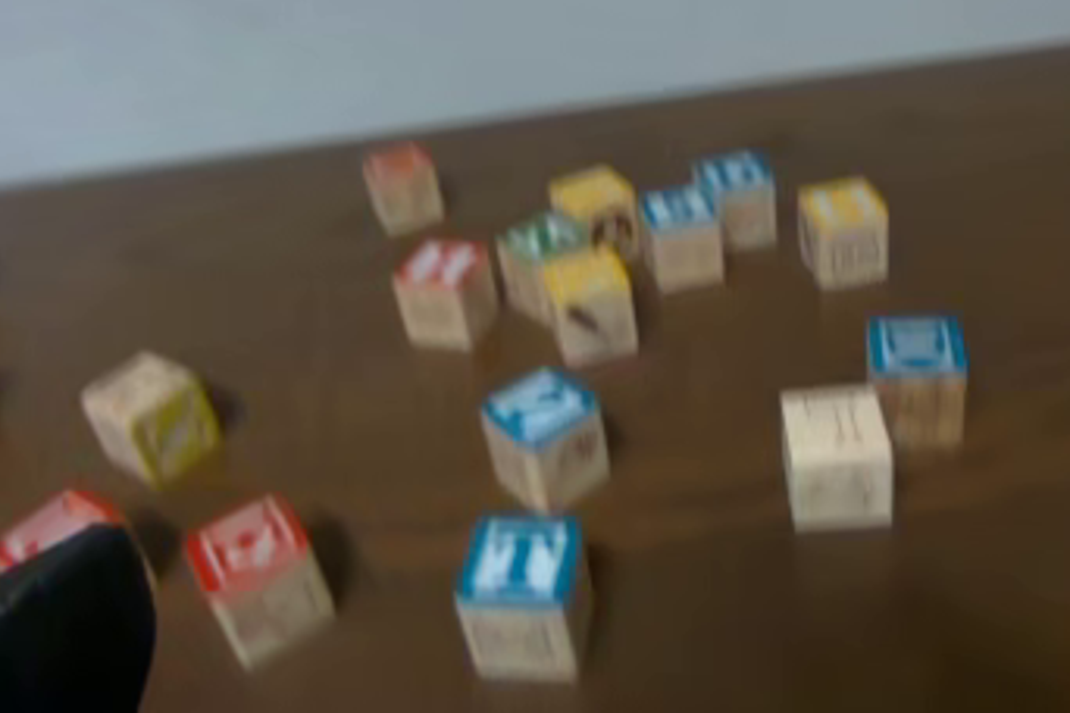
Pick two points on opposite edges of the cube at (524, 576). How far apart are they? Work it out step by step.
Real size ≈ 4.3 cm
Edges: (524, 517), (524, 677)
Size in pixels = 677 - 517 = 160 px
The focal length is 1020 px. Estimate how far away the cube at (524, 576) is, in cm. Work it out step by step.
Distance from the camera = focal length × real size / size in pixels = 1020 × 4.3 / 160 = 27.4 cm
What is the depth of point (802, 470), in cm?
30.5
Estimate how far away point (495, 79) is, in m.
0.608
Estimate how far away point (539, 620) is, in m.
0.269
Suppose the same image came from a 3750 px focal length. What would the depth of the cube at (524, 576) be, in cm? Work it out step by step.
Distance from the camera = focal length × real size / size in pixels = 3750 × 4.3 / 160 = 100.8 cm
